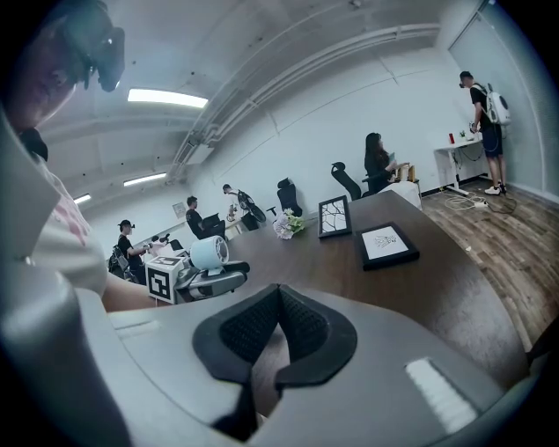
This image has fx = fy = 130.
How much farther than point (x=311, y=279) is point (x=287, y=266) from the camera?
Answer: ~9.8cm
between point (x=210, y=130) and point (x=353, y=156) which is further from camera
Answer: point (x=210, y=130)
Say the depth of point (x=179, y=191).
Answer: ~451.7cm
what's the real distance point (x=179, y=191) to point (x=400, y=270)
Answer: ~619.6cm
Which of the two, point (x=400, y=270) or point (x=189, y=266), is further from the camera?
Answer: point (x=189, y=266)
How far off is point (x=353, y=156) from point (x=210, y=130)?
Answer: ~312.9cm
